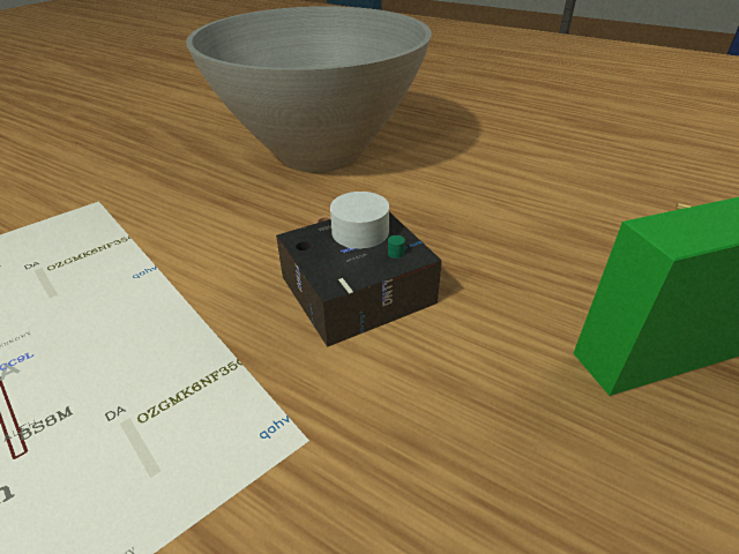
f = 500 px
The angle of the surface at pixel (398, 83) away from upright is 24°.
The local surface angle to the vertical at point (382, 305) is 0°.
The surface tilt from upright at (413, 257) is 90°.
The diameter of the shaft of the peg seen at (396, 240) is 10 mm.
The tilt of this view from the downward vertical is 50°.
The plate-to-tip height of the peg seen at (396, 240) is 10 mm.
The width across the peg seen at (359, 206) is 36 mm.
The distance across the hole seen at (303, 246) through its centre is 9 mm.
